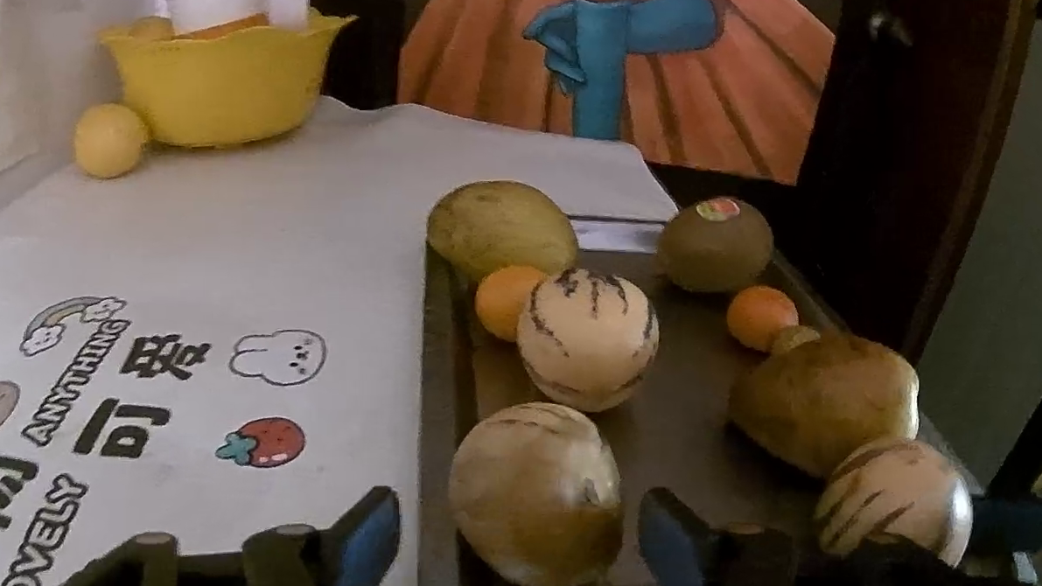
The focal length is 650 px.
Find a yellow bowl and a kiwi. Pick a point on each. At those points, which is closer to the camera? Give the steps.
Yellow bowl: pixel (248, 86), depth ≈ 42.3 cm
Kiwi: pixel (715, 247), depth ≈ 31.4 cm
Compare the depths: 31.4 < 42.3
Answer: kiwi
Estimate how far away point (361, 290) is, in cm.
30.6
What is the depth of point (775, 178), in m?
0.909
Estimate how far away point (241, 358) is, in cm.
24.8
